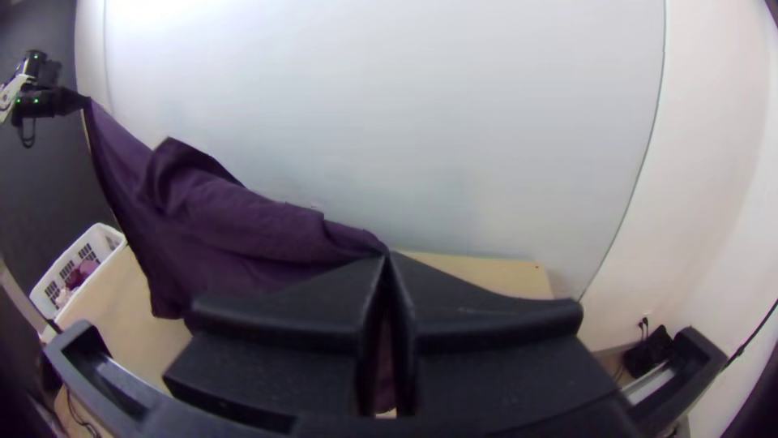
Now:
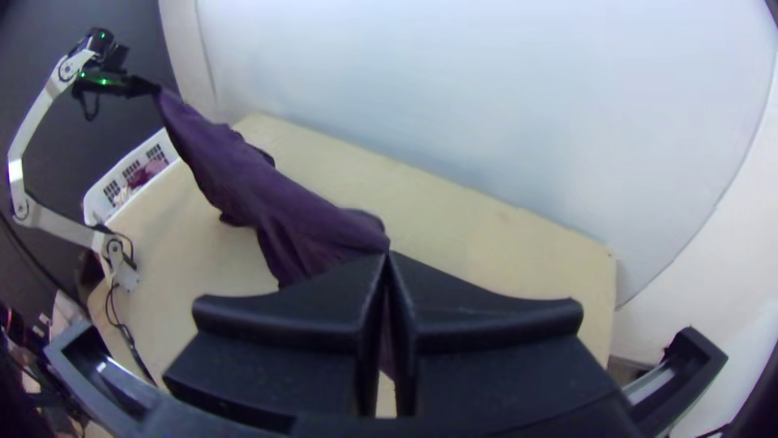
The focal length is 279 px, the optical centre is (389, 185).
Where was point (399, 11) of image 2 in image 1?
[282, 90]
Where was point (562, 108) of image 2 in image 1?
[447, 147]
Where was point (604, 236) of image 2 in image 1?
[528, 251]
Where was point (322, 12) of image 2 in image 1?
[216, 100]
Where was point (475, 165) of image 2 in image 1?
[379, 222]
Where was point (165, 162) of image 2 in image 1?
[97, 262]
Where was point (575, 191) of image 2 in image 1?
[483, 220]
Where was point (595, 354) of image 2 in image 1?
hidden
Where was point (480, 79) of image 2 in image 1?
[364, 140]
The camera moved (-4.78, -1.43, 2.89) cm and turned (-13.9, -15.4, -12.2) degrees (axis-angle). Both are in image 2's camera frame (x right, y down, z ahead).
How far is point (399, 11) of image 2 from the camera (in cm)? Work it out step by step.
Match in image 1: (282, 90)
Lens distortion: too large to triangulate
Depth by eye ~ 50.6 cm
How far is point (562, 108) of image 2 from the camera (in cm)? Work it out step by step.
Match in image 1: (447, 147)
Lens distortion: too large to triangulate
Depth by eye ~ 46.5 cm
